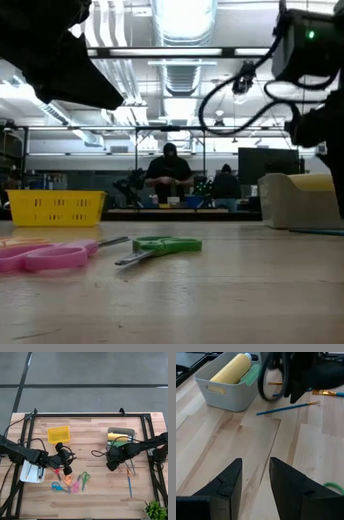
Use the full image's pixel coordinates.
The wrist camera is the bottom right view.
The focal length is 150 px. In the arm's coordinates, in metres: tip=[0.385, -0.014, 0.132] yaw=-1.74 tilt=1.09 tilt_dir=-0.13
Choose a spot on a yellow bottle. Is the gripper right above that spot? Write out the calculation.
Yellow bottle: pixel (230, 368)
Spot straight below the gripper: (258, 518)
Offset right in the image ≈ -0.044 m
Offset up in the image ≈ 0.320 m
Image right, in the arm's axes = (cos(yaw), sin(yaw)) = (cos(-1.74), sin(-1.74)) = (-0.168, -0.986)
Image up, in the arm's axes = (-sin(yaw), cos(yaw)) = (0.986, -0.168)
Move = offset right × image right + offset up × image up = -0.044 × (-0.168, -0.986) + 0.320 × (0.986, -0.168) = (0.323, -0.010) m
Goal = tip + move = (0.385, -0.014) + (0.323, -0.010) = (0.708, -0.024) m
Distance to move = √(0.323² + (-0.010)²) = 0.323 m
Lined up (within 0.02 m)? 0.323 ≥ 0.02, so no
